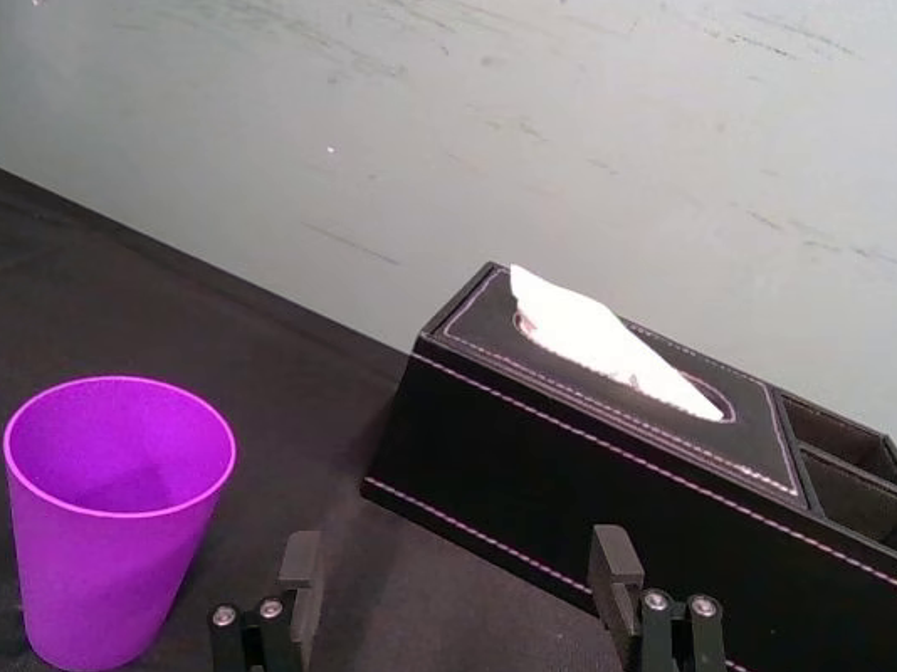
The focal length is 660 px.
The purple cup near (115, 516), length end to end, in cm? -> Around 9.3 cm
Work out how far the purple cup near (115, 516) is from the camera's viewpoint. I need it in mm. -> Around 170 mm
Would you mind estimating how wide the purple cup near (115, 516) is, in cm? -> Around 5.5 cm
